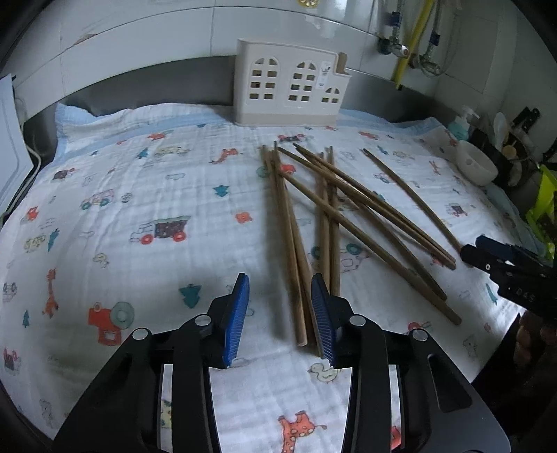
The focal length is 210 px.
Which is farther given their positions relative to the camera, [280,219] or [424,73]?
[424,73]

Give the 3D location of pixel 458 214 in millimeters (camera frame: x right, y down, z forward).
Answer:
(269, -16, 241)

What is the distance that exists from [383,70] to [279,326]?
1.905 feet

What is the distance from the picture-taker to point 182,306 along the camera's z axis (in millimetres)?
127

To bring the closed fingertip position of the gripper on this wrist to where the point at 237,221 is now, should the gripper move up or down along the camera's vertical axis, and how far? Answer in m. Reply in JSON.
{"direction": "up", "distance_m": 0.038}

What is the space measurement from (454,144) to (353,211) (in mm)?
436

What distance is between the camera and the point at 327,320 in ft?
0.27

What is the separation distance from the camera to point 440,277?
0.17m

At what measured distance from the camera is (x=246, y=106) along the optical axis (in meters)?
0.29

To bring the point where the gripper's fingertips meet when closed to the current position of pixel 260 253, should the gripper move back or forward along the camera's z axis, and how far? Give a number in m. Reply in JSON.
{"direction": "forward", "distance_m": 0.034}

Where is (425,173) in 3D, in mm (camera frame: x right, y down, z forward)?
(252, -89, 303)

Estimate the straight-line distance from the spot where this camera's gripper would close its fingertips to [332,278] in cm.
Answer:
4.6

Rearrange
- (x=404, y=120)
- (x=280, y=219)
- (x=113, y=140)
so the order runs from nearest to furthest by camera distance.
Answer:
(x=280, y=219) < (x=113, y=140) < (x=404, y=120)

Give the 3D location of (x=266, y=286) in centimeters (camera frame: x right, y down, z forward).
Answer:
(-1.0, 4.3, 14.7)

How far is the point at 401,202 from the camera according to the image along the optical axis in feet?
0.77

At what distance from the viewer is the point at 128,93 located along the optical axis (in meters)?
0.26

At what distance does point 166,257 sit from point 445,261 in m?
0.27

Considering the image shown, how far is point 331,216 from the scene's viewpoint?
19.2 cm

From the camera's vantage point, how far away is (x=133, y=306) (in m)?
0.12

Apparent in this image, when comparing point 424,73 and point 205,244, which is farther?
point 424,73

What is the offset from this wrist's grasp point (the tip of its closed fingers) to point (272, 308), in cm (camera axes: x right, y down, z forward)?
(-0.5, 2.1, 0.6)

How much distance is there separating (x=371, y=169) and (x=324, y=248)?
0.556 feet

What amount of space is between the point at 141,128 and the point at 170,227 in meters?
0.25

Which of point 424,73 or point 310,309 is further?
point 424,73

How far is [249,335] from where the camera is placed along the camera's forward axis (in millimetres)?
123

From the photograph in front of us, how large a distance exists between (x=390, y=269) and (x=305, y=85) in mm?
286

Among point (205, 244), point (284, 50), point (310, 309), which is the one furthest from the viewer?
point (284, 50)
